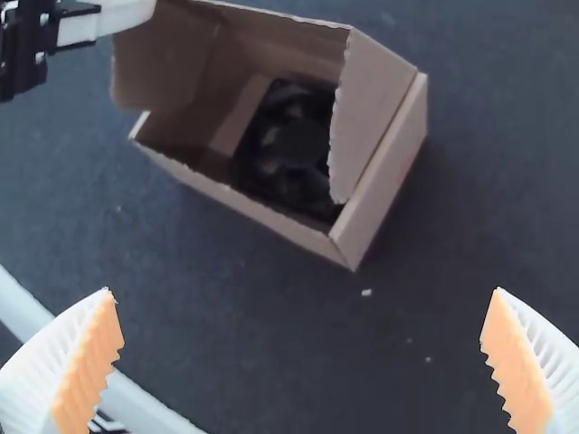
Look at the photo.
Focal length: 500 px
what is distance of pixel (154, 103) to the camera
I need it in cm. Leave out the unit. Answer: 33.8
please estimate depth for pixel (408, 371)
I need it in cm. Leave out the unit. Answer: 33.5
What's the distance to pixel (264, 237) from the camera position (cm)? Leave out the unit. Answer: 39.0
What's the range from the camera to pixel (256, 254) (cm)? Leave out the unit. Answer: 38.8
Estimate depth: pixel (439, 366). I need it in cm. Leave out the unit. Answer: 33.0
